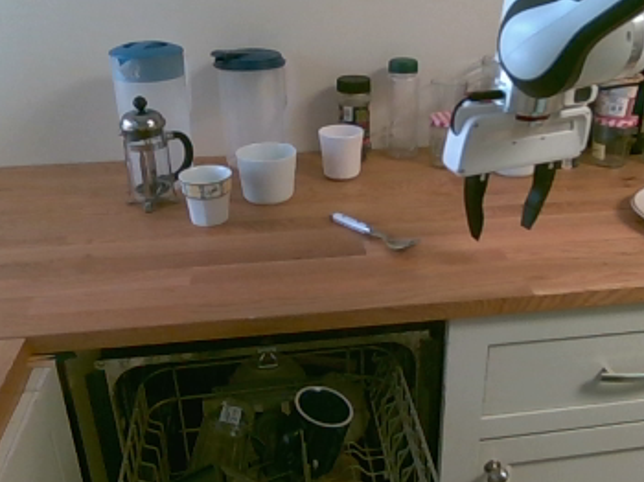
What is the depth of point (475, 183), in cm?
89.2
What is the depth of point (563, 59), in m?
0.68
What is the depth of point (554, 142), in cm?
90.5
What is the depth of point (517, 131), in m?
0.87
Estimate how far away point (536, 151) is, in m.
0.90
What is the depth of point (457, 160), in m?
0.85
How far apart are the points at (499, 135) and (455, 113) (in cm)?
6.6
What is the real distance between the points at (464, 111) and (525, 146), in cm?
9.9
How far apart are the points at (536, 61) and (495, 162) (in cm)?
20.0
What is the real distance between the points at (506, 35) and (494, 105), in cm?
15.0
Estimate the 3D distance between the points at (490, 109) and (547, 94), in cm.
13.7
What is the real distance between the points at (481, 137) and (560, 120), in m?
0.12
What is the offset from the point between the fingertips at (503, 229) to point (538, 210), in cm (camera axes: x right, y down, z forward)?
4.5, -2.4, -0.3
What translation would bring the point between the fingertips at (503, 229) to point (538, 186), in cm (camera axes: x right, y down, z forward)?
4.2, -5.4, -1.5
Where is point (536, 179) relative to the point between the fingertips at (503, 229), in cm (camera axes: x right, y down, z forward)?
4.0, -6.3, -1.4
